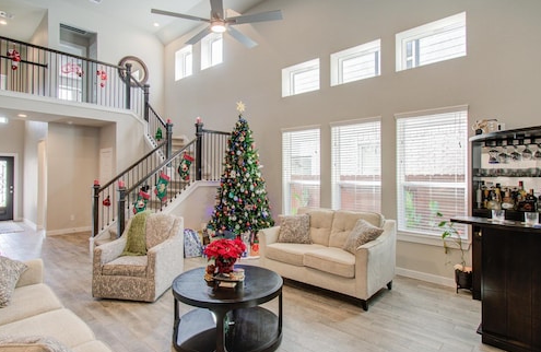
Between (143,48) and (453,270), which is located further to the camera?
(143,48)

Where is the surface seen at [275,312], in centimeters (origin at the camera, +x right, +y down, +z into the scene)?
(5, 143, 349)

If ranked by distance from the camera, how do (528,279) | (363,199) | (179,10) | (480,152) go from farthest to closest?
(179,10)
(363,199)
(480,152)
(528,279)

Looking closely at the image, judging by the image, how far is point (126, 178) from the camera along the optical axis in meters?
7.87

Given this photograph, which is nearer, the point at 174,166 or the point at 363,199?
the point at 363,199

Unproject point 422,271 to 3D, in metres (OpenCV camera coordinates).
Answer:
(2.08, 1.31, 4.68)

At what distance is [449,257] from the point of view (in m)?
4.45

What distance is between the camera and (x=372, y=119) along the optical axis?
507cm

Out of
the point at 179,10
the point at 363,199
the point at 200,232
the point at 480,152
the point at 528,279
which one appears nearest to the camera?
the point at 528,279

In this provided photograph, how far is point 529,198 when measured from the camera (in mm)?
3559

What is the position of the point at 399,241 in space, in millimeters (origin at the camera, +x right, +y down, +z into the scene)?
(1857, 935, 4883)

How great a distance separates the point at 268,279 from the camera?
3.11 meters

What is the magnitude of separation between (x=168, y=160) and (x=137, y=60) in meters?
4.24

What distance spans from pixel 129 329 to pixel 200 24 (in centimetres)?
742

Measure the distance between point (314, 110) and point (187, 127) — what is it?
13.3 ft

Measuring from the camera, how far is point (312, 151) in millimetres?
5931

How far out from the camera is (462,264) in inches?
169

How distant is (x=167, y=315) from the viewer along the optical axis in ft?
11.0

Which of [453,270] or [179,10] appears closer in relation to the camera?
[453,270]

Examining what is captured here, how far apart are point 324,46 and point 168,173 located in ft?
14.2

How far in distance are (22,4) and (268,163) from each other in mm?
7006

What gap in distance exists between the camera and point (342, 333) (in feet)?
10.2

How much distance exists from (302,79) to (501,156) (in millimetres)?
3524
